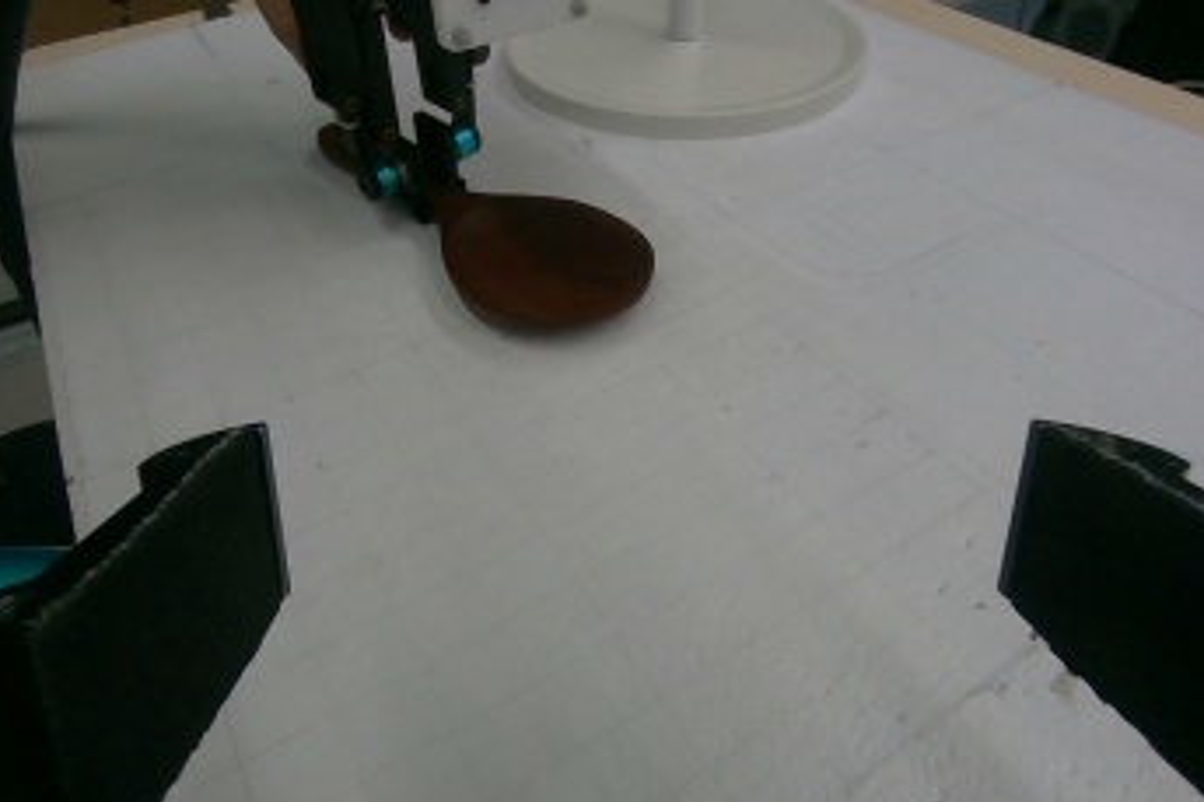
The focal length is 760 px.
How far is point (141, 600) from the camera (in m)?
0.064
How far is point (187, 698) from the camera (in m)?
0.070
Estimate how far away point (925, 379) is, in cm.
26.0
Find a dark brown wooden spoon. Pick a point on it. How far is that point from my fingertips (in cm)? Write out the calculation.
Where the fingertips would meet: at (619, 463), depth ≈ 11.2 cm
Dark brown wooden spoon: at (547, 260), depth ≈ 29.6 cm
Forward = object depth - fingertip depth = 29.6 - 11.2 = 18.4 cm
Right of the fingertips ≈ -1.3 cm
Down from the fingertips ≈ -6.8 cm
Total distance = √(forward² + right² + down²) = √(18.4² + (-1.3)² + (-6.8)²) = 19.7 cm
